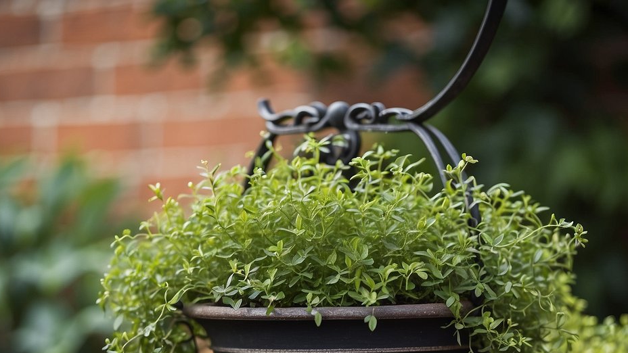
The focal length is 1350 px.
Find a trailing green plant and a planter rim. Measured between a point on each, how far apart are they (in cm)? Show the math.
Trailing green plant: pixel (340, 265), depth ≈ 164.5 cm
Planter rim: pixel (323, 311), depth ≈ 158.7 cm
Offset in the image plane ≈ 5.9 cm
Depth offset = 164.5 - 158.7 = 5.8 cm
Straight-line distance = √(offset in the image plane² + depth offset²) = √(5.9² + 5.8²) = 8.3 cm
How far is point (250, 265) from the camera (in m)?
1.618
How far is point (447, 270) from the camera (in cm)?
162.9
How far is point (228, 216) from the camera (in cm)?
167.1
